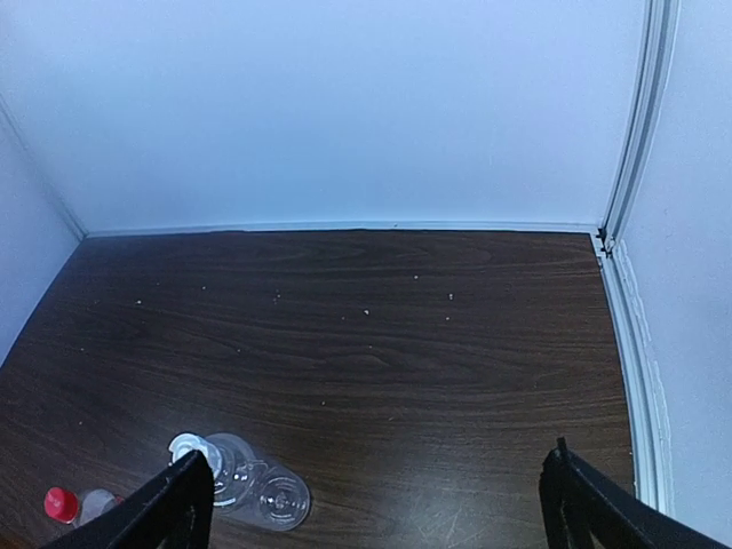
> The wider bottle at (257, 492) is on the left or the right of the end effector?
Left, that's it.
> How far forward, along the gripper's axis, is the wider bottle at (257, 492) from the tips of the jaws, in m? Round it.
0.11 m from the fingertips.
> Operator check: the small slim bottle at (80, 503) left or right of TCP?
left
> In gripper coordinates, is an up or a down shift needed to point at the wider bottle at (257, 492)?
In the tool frame, the vertical direction toward the wider bottle at (257, 492) is down.
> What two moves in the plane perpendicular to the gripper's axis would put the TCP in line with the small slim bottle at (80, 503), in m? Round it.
The gripper should go 0.26 m left and 0.20 m down.
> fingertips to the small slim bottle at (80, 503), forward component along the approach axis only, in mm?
Looks like 69 mm.
